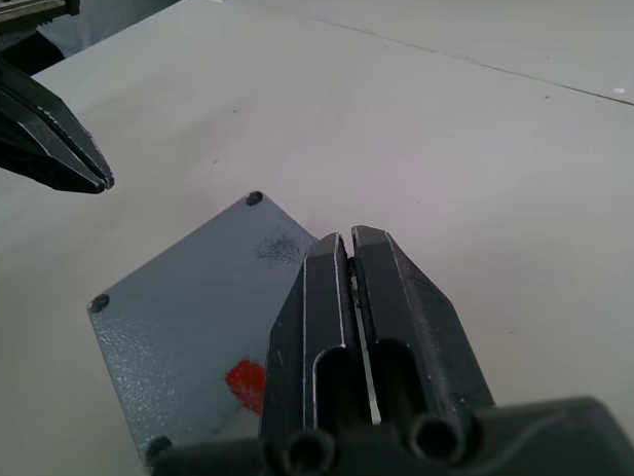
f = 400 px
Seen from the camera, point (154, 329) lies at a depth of 11.8 cm.
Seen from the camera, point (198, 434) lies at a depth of 10.2 cm.
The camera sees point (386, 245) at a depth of 8.4 cm.
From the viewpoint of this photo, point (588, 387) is 13.6 cm away.
